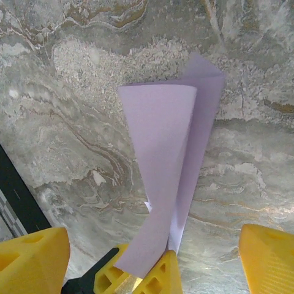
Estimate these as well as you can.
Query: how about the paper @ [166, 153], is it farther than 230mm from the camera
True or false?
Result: false
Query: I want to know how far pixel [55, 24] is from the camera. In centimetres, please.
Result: Maybe 19.8cm.
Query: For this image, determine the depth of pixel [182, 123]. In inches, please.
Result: Somewhere near 5.7in.
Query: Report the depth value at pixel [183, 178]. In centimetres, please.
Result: Estimated at 16.8cm.
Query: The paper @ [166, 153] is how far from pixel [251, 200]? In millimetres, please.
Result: roughly 61mm
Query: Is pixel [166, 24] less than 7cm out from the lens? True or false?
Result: false
